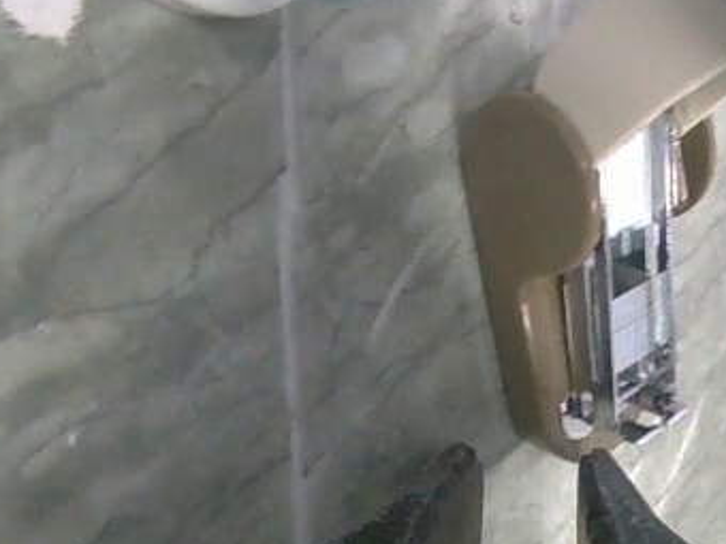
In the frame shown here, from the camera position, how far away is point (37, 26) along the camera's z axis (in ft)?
0.355

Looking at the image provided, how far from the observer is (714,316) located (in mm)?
178

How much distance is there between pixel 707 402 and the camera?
0.182 meters

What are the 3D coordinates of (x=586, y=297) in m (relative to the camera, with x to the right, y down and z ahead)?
(0.033, 0.004, 0.133)

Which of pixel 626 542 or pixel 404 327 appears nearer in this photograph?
pixel 626 542

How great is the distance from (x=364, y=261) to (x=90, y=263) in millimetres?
36

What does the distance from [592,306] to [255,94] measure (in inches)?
2.14

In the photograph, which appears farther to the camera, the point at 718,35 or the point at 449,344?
the point at 449,344

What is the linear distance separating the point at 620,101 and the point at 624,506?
5.0 centimetres

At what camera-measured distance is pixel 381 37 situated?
12.8cm

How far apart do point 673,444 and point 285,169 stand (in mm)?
103

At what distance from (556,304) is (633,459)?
0.053 meters

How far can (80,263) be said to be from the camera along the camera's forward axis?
11.5cm

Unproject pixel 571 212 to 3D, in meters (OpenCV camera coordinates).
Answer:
(0.028, -0.008, 0.122)

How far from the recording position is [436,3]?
13.1cm

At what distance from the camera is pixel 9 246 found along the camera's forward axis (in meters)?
0.111

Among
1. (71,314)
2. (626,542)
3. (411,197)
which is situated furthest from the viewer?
(411,197)

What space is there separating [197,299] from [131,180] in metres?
0.017

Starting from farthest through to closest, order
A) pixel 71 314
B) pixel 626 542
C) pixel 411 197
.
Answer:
pixel 411 197, pixel 71 314, pixel 626 542

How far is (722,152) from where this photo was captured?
0.169 meters

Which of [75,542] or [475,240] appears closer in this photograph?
[75,542]

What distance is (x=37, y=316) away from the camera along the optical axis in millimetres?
113

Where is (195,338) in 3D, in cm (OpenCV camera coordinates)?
(-2.0, 0.9, 12.3)
